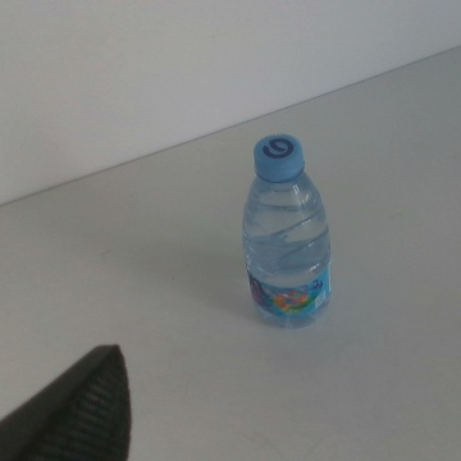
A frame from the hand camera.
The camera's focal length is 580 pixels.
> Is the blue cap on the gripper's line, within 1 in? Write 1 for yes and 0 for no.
1
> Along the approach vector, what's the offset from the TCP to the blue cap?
Approx. 9.9 in.
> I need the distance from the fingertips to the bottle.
Approx. 10.9 in.
